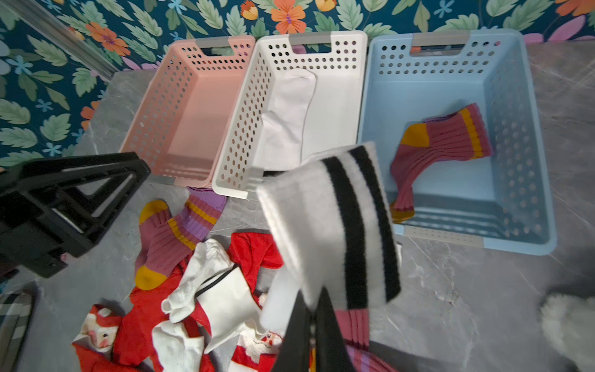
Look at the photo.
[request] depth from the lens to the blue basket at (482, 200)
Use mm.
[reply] 311 mm
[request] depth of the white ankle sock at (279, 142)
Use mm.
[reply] 408 mm
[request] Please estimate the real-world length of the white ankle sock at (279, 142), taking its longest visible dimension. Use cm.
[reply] 21.2 cm
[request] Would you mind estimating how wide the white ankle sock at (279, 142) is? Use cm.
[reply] 8.6 cm
